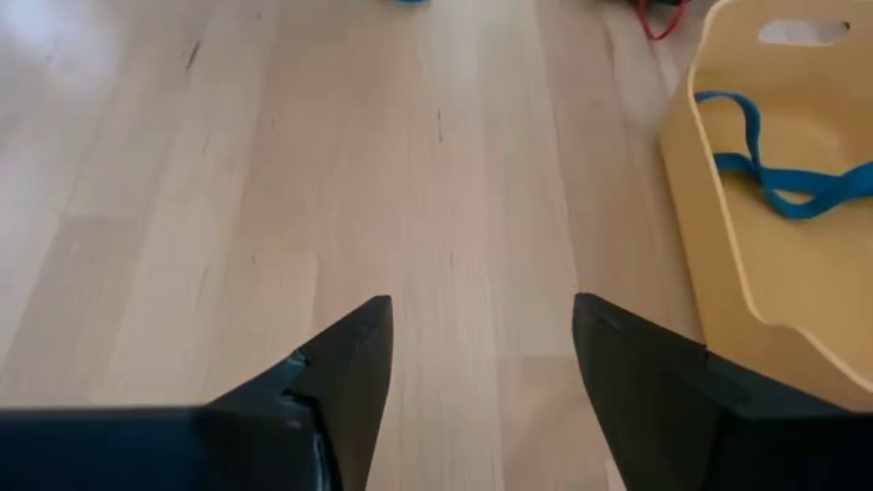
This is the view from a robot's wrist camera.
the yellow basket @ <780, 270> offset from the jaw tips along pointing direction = 13.0 cm
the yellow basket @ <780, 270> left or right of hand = right
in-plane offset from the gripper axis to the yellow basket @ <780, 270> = right by 18.3 cm / down by 4.5 cm
